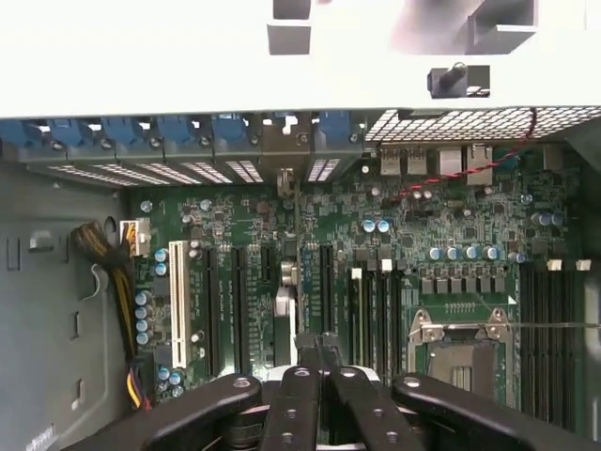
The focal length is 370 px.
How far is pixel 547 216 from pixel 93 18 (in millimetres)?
360

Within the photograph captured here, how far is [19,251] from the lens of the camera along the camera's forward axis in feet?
0.53

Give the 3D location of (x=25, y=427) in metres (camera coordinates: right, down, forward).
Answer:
(-0.123, 0.089, 0.165)

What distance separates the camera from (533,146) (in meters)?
0.24

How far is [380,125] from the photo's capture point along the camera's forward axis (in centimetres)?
19.0

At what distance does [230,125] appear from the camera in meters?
0.14

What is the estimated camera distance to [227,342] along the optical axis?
0.852ft

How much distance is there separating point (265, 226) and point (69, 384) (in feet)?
0.48

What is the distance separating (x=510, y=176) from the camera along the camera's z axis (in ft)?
0.86

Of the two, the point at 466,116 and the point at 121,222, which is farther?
the point at 121,222

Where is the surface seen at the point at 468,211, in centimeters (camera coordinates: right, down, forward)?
(11.5, -1.2, 25.0)

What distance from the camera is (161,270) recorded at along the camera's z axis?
253mm

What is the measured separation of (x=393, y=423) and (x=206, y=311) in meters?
0.20

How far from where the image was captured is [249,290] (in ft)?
0.85

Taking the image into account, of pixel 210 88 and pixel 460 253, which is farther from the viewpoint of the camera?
pixel 460 253

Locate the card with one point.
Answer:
(286, 281)

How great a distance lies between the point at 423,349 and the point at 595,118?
0.566 ft

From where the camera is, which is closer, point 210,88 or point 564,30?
point 210,88
